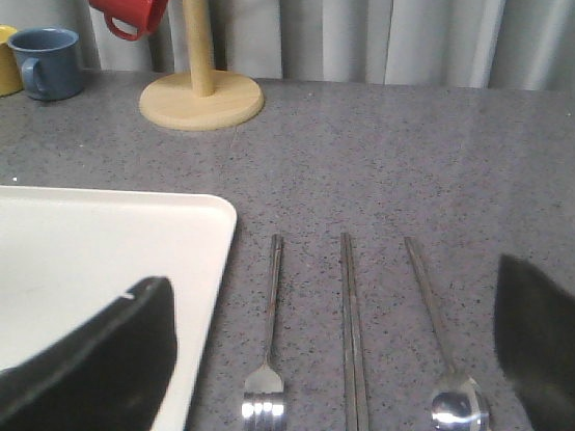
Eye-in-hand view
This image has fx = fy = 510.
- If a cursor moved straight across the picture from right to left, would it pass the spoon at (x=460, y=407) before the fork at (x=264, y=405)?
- Yes
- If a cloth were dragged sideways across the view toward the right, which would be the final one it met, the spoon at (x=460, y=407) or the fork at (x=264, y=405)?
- The spoon
